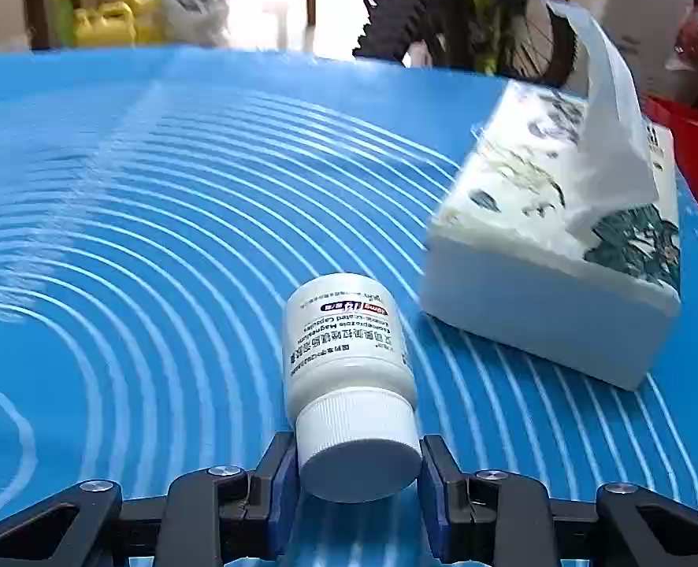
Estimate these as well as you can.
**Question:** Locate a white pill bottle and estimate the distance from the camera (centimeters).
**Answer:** (348, 345), 14 cm

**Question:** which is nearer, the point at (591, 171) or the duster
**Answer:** Can't see any duster

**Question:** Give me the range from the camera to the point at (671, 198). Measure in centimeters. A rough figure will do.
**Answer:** 21 cm

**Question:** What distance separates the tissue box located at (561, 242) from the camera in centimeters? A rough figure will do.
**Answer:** 18 cm

